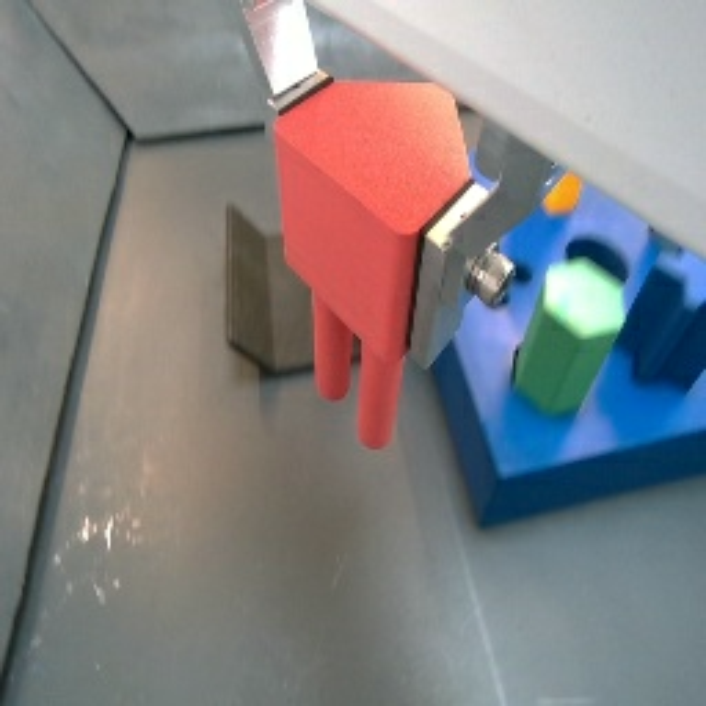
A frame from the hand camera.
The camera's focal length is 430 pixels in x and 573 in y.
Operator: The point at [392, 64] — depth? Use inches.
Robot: That's 19.5in.
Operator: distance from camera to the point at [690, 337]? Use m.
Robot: It's 0.229m away.
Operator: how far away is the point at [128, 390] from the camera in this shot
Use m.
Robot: Maybe 0.310m.
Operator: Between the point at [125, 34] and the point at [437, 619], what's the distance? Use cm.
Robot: I'd say 52.5cm.
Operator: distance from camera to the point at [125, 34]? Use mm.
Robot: Estimated at 466mm.
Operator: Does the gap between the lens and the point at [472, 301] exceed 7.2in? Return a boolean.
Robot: True
